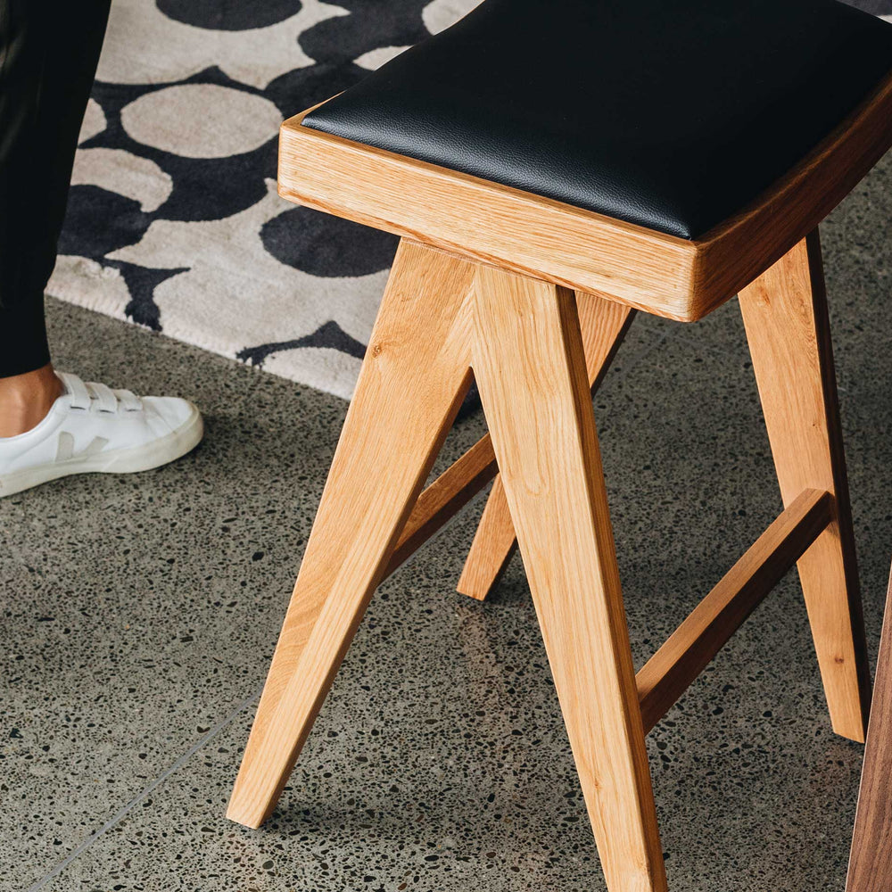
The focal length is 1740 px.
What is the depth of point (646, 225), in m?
1.386
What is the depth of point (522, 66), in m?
1.491
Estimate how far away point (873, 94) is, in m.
1.530
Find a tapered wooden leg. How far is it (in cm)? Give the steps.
Position in the image: (361, 505)
Opposite edges: (250, 826), (450, 260)
Size in pixels = √((450 − 250)² + (826 − 260)²) = 600 px
Real size ≈ 55.0 cm
Depth = focal length × real size / size in pixels = 1740 × 55.0 / 600 = 159.5 cm
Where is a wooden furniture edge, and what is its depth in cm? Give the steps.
Position in the image: (486, 220)
Opposite edges: (279, 156), (693, 284)
Size in pixels = √((693 − 279)² + (284 − 156)²) = 433 px
Real size ≈ 35.3 cm
Depth = focal length × real size / size in pixels = 1740 × 35.3 / 433 = 141.9 cm
